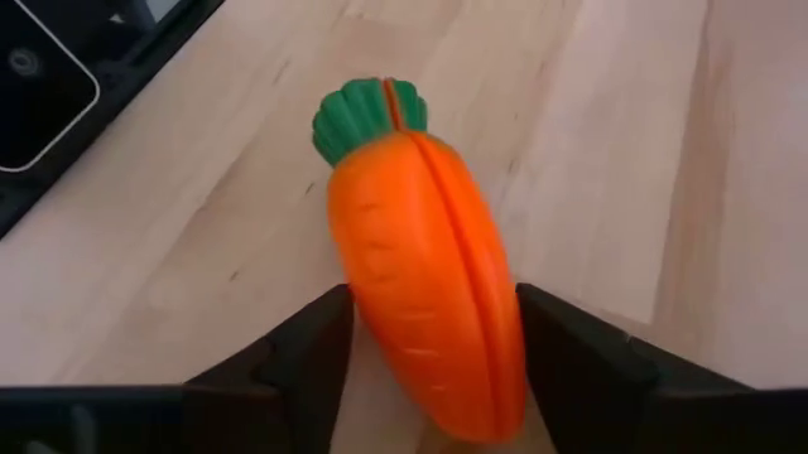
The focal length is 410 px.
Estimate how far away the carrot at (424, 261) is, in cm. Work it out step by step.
True size ≈ 3.5 cm
Opposite edges: (348, 285), (500, 238)
Size in the image = √((500 − 348)² + (285 − 238)²) = 159 px
Depth = focal length × true size ÷ size in the image = 410 × 3.5 ÷ 159 = 9.0 cm
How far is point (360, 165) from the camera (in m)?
0.092
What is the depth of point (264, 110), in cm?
15.0
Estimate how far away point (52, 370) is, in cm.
11.1
